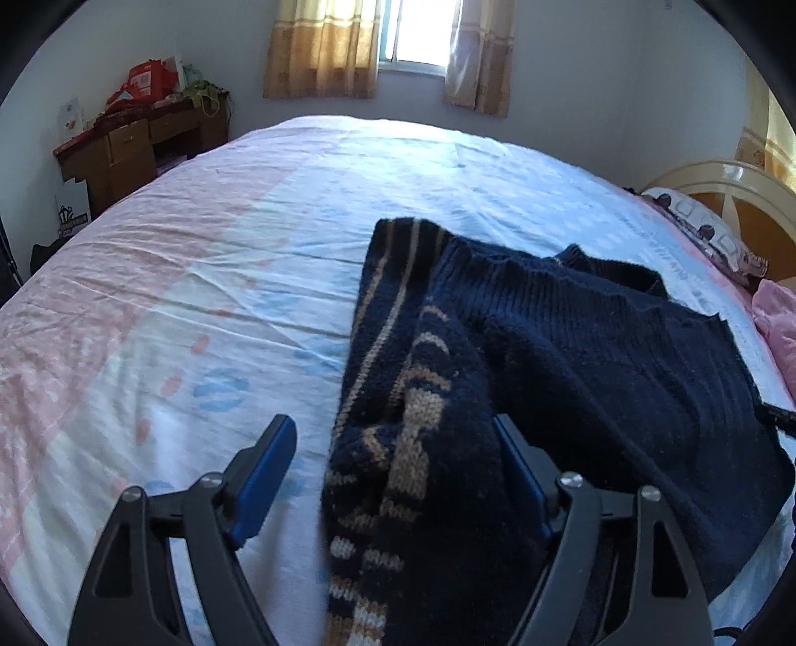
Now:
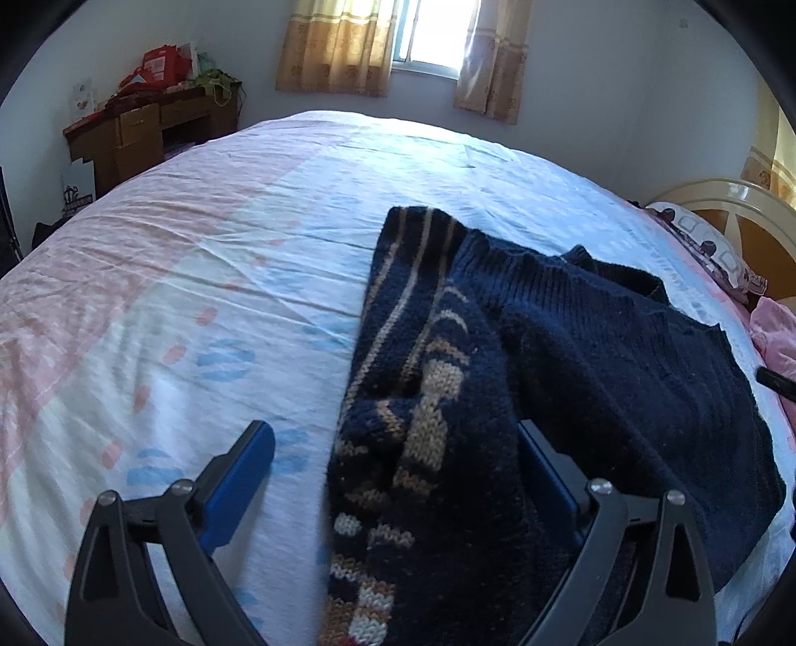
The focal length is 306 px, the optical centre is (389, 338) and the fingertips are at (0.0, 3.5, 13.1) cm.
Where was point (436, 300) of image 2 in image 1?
[419, 319]
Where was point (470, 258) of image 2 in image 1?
[450, 270]
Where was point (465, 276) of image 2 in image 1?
[446, 291]
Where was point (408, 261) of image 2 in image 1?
[396, 277]
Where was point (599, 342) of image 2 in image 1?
[589, 348]
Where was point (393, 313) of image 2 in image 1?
[380, 335]
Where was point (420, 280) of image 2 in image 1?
[408, 297]
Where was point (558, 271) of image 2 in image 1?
[544, 275]
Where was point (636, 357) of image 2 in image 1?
[631, 359]
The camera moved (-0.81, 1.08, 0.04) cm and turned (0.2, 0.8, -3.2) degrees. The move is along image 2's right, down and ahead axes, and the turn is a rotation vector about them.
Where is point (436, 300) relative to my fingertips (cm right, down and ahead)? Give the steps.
Same point in image 1: (419, 319)
Lens distortion: small
Corrected for the turn = (419, 319) rotated by (-0.2, -0.8, 3.2) degrees = (416, 322)
Shift in y = 322 - 300 = 22 px
Pixels from centre = 322 - 338 = -16 px
Depth = (focal length × move down - pixels from centre × move ahead) / shift = (306 × 1.08 - (-16) × 0.04) / 22 = (330.48 - (-0.64)) / 22 = 331.12 / 22 = 15.1 cm
Right of the camera = (x - centre x) × depth / focal length = (436 - 389) × 15.1 / 306 = 2.3 cm
Down from the camera = (y - centre y) × depth / focal length = (300 - 338) × 15.1 / 306 = -1.9 cm
Offset = (right, down, depth) - fingertips = (2.3, -1.9, 15.1) - (0.0, 3.5, 13.1) = (2.3, -5.4, 2.0) cm
Between the fingers? no
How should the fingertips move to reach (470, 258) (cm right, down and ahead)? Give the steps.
Same point in image 1: (450, 270)
Lens distortion: too large to triangulate
Depth by eye ≈ 18.2 cm
Right of the camera ≈ 5.1 cm
Down from the camera ≈ -5.0 cm
Offset = (right, down, depth) - fingertips = (5.1, -5.0, 18.2) - (0.0, 3.5, 13.1) = (5.1, -8.5, 5.1) cm
Between the fingers? no
